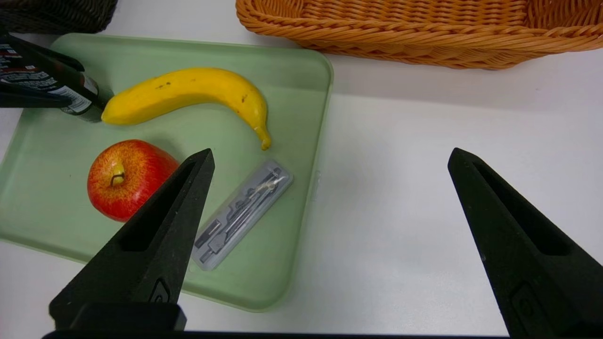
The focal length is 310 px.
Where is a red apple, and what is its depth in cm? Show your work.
Pixel: (134, 166)
Endpoints: (94, 207), (153, 145)
Size in pixels = sqrt((153 - 94)^2 + (207 - 145)^2) = 86 px
Actual size ≈ 7.3 cm
Distance from the camera = focal length * actual size / size in pixels = 310 * 7.3 / 86 = 26.3 cm
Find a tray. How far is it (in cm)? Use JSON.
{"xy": [51, 220], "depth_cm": 35.1}
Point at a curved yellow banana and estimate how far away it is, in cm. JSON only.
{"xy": [191, 86], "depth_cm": 31.7}
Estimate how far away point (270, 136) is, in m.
0.325
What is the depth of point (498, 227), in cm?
8.2
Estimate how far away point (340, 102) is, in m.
0.323
